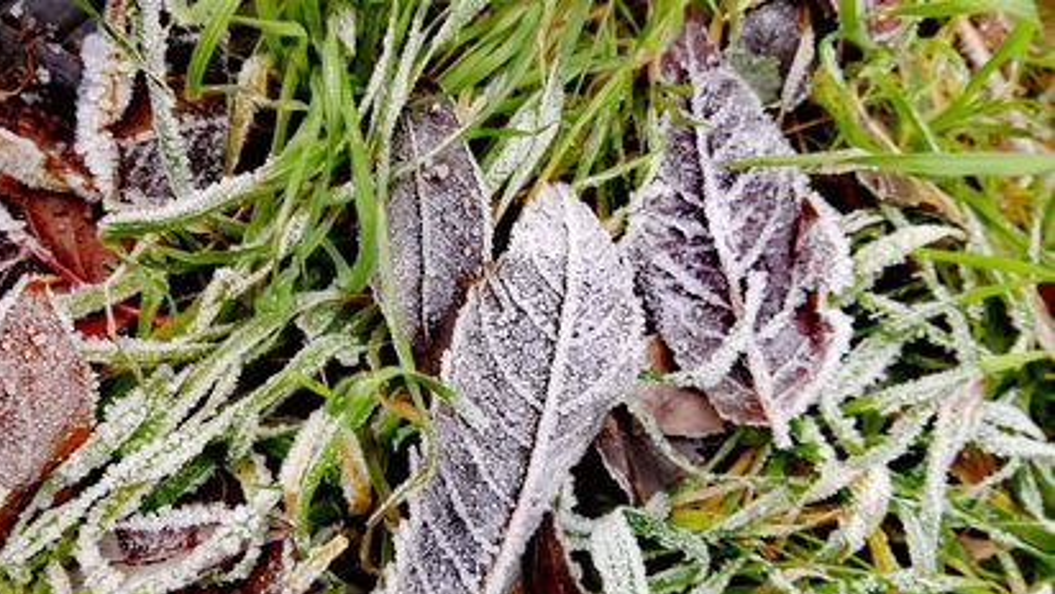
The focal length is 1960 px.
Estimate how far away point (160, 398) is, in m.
0.360
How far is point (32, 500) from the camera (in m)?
0.352
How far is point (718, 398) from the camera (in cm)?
38.4
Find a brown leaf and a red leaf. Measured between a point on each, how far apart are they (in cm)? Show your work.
Brown leaf: at (434, 226), depth ~ 36.7 cm
Red leaf: at (11, 410), depth ~ 34.7 cm
Gap in the image plane ~ 8.2 cm
Depth gap = 36.7 - 34.7 = 2.0 cm
Straight-line distance = sqrt(gap in the image plane**2 + depth gap**2) = sqrt(8.2**2 + 2.0**2) = 8.4 cm
